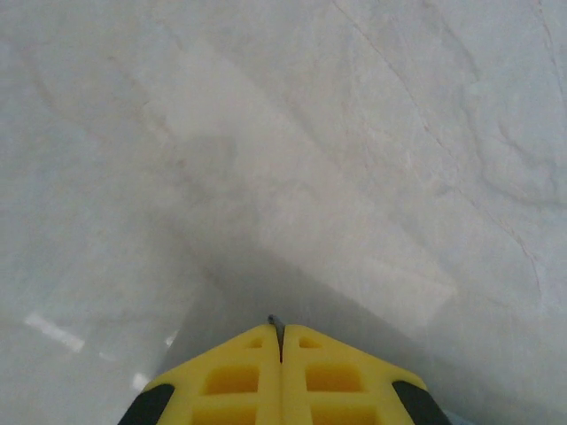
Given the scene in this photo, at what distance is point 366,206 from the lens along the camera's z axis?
6.95 inches

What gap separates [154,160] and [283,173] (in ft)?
0.19

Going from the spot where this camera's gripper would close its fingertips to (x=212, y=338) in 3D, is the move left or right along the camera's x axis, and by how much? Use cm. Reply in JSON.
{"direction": "left", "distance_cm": 3.3}

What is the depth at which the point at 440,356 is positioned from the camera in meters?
0.20

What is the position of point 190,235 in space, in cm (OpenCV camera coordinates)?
(-4.1, 1.0, 16.0)

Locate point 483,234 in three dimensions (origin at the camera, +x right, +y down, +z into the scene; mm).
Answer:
(115, 12, 194)

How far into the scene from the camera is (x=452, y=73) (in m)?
0.18

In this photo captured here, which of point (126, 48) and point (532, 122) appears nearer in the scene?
point (126, 48)

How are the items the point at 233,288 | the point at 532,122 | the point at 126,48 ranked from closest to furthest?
the point at 126,48 < the point at 233,288 < the point at 532,122

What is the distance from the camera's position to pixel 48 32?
137 millimetres

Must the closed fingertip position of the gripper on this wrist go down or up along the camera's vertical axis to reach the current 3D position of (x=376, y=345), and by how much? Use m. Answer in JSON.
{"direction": "down", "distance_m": 0.037}

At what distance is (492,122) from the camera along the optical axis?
0.607 ft

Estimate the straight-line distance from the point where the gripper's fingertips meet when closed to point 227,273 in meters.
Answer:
0.08

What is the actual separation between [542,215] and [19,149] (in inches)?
10.56

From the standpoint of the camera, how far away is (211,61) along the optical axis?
0.15m

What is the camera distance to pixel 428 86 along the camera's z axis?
0.17 meters

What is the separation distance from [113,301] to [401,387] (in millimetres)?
136

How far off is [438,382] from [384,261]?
8.6 centimetres

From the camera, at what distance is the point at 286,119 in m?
0.16

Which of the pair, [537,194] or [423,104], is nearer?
[423,104]

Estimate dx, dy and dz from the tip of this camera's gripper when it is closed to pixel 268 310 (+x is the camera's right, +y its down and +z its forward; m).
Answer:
(-0.006, 0.013, 0.080)

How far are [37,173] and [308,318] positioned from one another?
0.459ft

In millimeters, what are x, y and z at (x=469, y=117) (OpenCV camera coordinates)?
(100, -51, 182)

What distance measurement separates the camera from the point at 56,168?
0.14 metres

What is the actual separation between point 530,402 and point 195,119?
265mm

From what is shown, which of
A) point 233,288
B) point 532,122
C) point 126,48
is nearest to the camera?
point 126,48

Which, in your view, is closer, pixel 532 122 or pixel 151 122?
pixel 151 122
